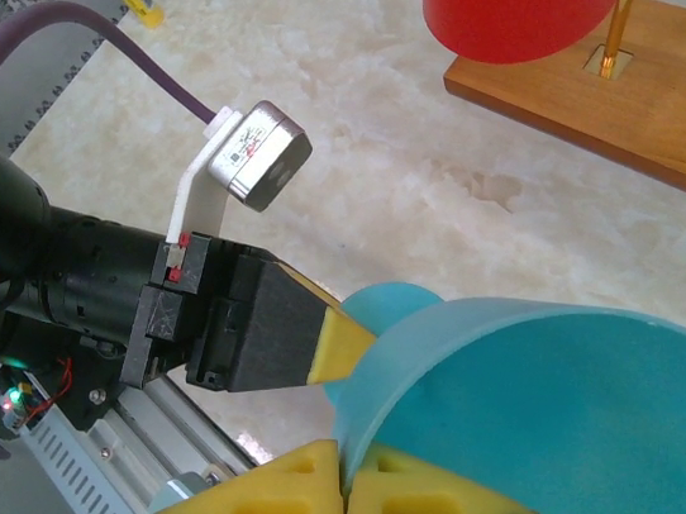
Next, the distance between the spot at <44, 272> and the spot at <498, 512>. Report lengths in centimetres.

22.0

Could you estimate how far the spot at <82, 481> is from the camera, in centimetres?

40.8

I'm trying to tell which is farther from the camera, the spot at <498, 512> or the spot at <3, 289>.

spot at <3, 289>

please estimate depth for the spot at <44, 272>
Report lengths in centimetres.

21.9

Tell me the distance from the viewpoint to the spot at <91, 426>. Report lengths in centimetres.

42.2

Depth estimate for the spot at <10, 490>, please. Report lengths in centimetres.

42.9

What's the camera depth reading for the spot at <167, 252>, in centimetres?

19.8

How far do you reckon the spot at <91, 426> is from the spot at <167, 252>, in centimetres?

30.8

